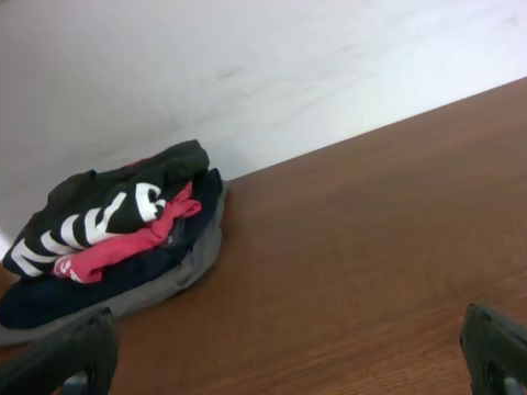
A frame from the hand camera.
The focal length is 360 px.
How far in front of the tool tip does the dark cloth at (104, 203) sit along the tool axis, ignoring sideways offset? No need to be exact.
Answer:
29 cm.
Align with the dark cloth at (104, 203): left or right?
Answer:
Left.
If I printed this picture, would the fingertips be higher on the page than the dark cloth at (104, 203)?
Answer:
No.
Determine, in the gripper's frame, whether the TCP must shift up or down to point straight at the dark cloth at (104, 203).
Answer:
Down.
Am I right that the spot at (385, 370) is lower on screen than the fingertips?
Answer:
Yes.
